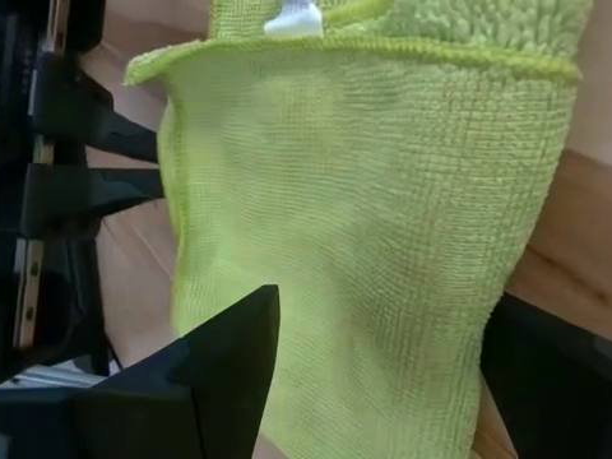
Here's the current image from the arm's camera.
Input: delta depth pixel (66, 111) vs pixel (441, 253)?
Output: ~8.0 centimetres
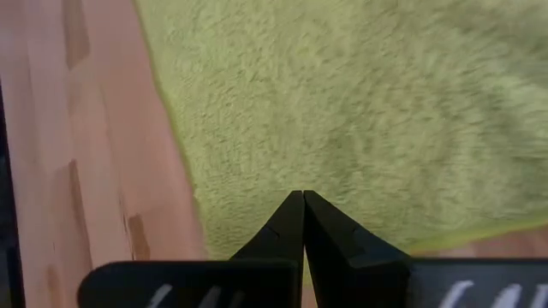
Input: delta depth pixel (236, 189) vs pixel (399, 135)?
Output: ~3.1 centimetres
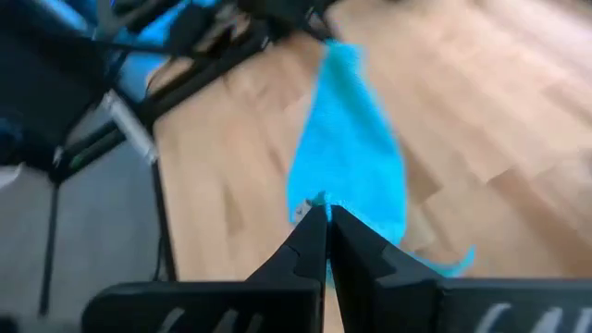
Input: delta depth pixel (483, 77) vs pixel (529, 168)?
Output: ~7.4 centimetres
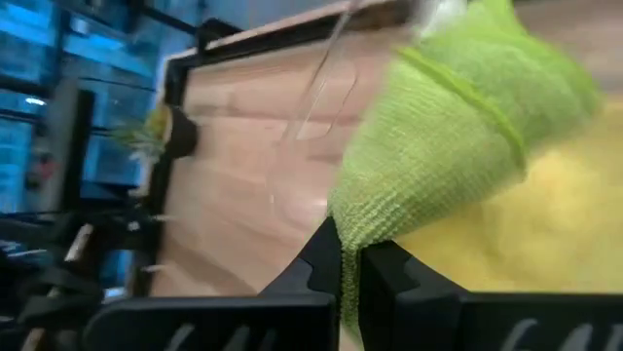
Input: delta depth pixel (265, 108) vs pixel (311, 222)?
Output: ~9.0 centimetres
